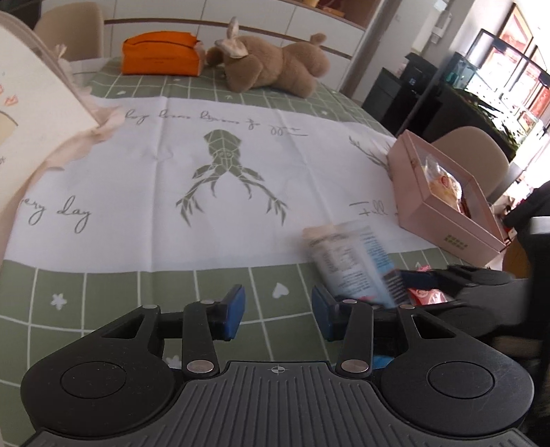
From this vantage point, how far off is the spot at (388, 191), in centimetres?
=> 37.0 centimetres
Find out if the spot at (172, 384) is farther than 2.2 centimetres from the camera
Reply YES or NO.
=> YES
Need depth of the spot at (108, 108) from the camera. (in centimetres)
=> 26.2 centimetres
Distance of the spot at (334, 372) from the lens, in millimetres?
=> 59 millimetres
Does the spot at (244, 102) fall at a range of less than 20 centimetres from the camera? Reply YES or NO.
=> NO
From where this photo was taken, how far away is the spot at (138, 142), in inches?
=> 10.7 inches
